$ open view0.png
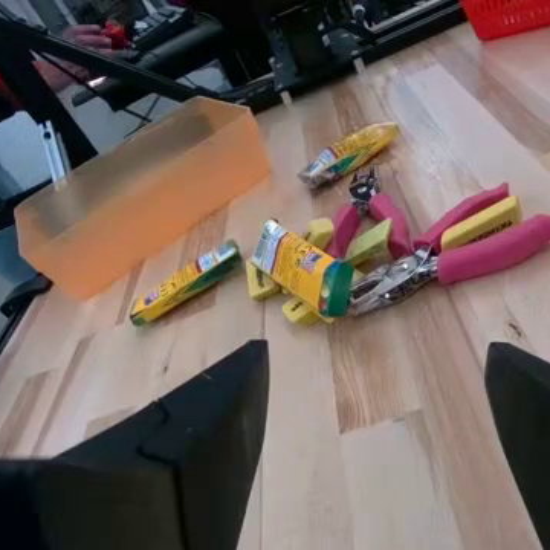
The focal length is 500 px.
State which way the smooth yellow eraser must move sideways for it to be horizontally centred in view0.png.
left

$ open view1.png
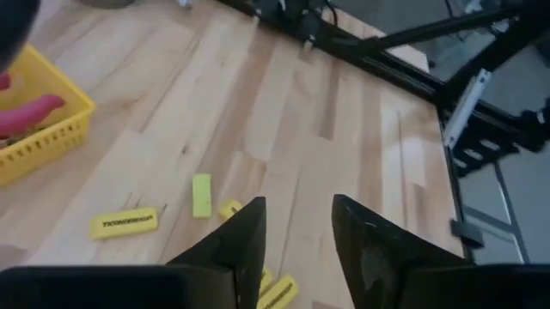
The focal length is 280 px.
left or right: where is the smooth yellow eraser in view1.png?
left

